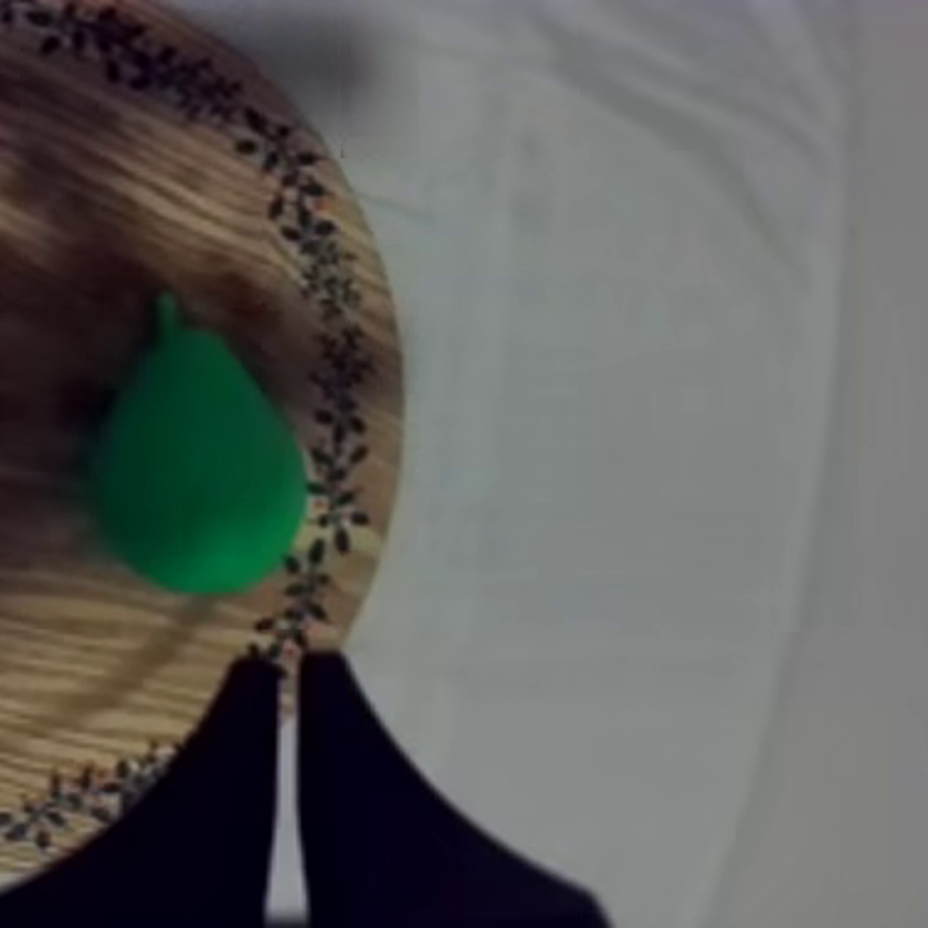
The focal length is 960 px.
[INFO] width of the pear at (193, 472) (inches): 2.4
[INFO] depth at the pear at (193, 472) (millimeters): 259
